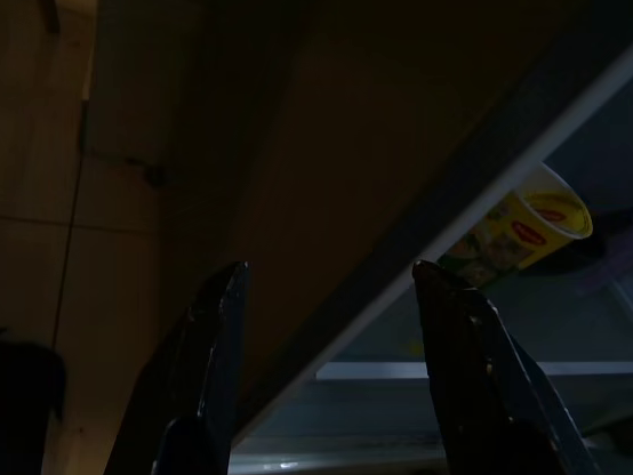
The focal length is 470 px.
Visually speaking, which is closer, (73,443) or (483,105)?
(483,105)

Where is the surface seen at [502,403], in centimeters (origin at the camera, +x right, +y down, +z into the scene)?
(2.7, 2.4, 6.8)

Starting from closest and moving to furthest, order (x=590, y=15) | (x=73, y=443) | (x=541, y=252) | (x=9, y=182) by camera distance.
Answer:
(x=590, y=15) → (x=541, y=252) → (x=73, y=443) → (x=9, y=182)

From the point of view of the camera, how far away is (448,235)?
0.593 feet

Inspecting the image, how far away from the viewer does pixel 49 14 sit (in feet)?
3.214

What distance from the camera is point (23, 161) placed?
801 mm

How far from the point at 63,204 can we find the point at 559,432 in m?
0.861

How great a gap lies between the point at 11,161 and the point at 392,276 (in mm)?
835

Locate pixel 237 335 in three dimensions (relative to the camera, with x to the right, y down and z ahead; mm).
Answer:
(-16, 20, 93)

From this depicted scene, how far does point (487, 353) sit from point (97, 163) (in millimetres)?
916

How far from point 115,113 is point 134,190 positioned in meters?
0.148

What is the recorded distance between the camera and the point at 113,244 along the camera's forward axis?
2.537 ft

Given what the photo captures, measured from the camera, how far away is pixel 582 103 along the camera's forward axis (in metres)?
0.139

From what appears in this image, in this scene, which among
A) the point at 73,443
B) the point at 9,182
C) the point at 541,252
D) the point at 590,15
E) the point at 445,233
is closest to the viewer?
the point at 590,15

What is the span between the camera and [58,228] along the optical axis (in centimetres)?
75.3

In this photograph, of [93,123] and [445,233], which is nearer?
[445,233]

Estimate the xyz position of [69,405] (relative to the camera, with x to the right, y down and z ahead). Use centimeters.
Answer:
(-31.1, 21.2, 57.3)

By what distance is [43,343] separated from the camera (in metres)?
0.612

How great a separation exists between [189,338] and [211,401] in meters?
0.012

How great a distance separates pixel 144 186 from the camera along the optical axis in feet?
2.868

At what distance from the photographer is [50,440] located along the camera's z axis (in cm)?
53.9

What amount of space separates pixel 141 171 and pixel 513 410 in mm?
918

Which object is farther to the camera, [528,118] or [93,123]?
[93,123]
